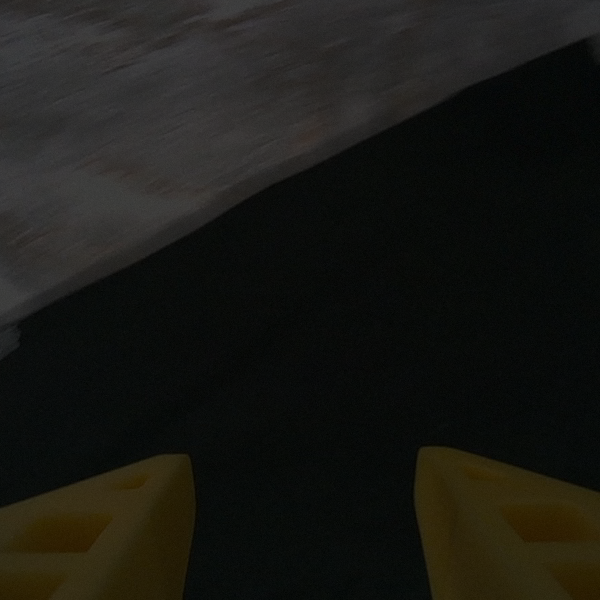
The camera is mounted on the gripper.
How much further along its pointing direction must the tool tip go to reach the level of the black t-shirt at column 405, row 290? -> 8.3 cm more.
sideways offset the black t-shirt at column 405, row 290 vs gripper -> Just about 3.4 cm to the right.
